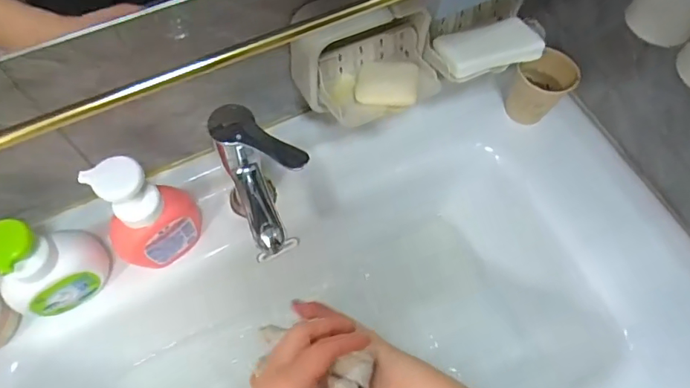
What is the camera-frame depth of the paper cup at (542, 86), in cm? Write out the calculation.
Edge pixels: (506, 112), (568, 56)
Real size across the line of sight ~ 10.9 cm
Size in pixels = sqrt((568 - 506)**2 + (112 - 56)**2) = 84 px
Focal length ~ 480 px
Depth = focal length * real size / size in pixels = 480 * 10.9 / 84 = 62.3 cm
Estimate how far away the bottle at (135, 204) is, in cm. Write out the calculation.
Edge pixels: (112, 156), (168, 265)
Real size across the line of sight ~ 12.4 cm
Size in pixels = sqrt((168 - 112)**2 + (265 - 156)**2) = 123 px
Depth = focal length * real size / size in pixels = 480 * 12.4 / 123 = 48.4 cm
